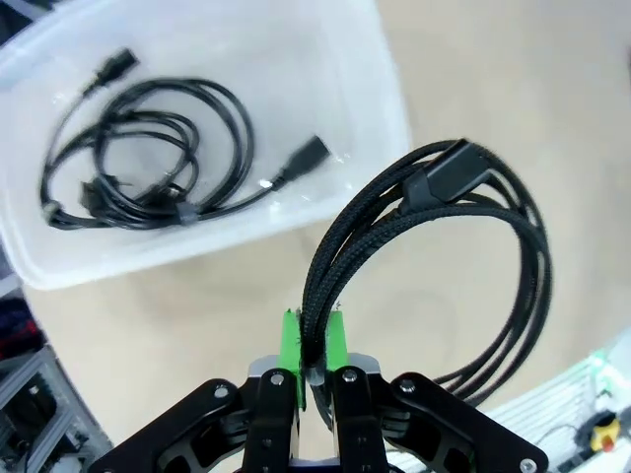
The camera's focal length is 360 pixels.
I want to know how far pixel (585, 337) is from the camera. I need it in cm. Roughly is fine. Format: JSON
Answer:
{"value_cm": 42}
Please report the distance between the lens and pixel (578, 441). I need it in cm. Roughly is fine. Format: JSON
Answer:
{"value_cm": 69}
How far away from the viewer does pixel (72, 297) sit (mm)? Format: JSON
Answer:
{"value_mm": 351}
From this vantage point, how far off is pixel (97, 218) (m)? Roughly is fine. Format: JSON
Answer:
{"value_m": 0.26}
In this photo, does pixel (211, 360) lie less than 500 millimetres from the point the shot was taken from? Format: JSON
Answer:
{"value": true}
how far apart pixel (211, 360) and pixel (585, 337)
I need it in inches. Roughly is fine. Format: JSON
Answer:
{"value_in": 21}
